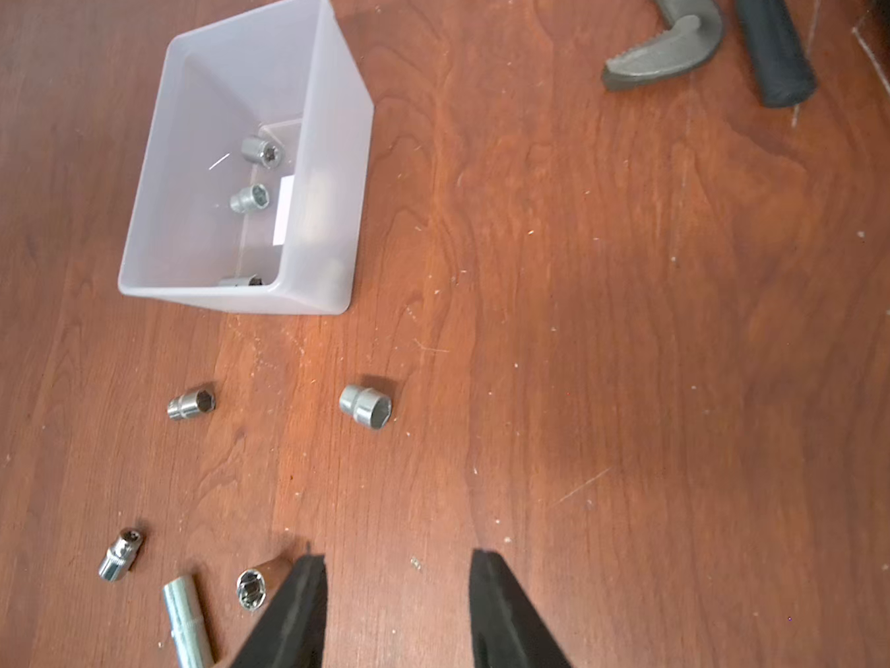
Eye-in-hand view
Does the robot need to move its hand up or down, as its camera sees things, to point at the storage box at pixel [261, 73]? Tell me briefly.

It's up.

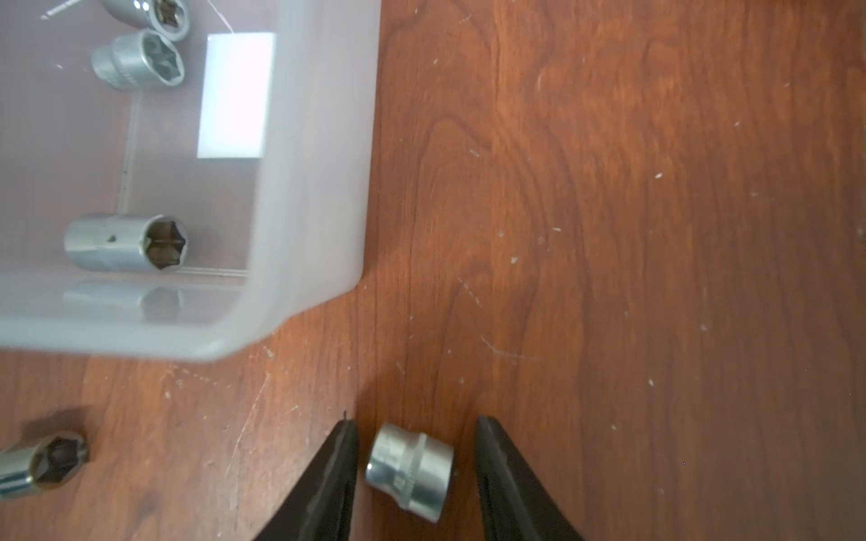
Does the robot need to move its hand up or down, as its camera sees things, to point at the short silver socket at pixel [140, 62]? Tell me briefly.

It's up.

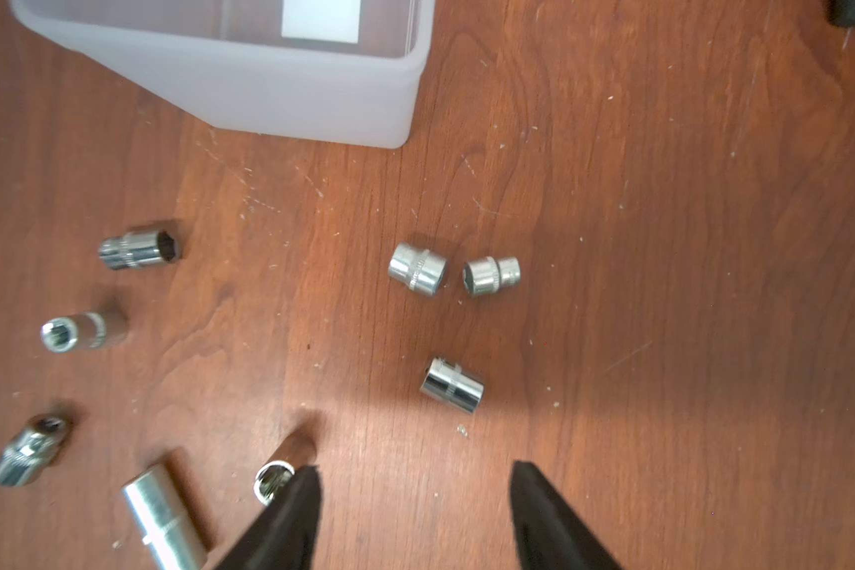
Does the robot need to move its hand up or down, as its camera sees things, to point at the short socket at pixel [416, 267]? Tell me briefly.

It's up.

